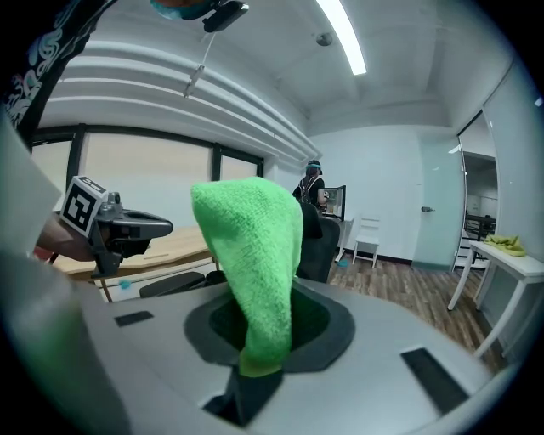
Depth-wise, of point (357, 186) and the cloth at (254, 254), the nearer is the cloth at (254, 254).
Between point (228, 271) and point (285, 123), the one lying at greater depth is point (285, 123).
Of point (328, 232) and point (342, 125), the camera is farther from point (342, 125).
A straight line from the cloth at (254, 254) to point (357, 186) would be 262.2 centimeters long.
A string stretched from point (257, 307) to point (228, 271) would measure 2.8 centimeters.
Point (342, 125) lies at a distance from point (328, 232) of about 271.3 centimeters.
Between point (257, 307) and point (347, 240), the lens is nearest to point (257, 307).
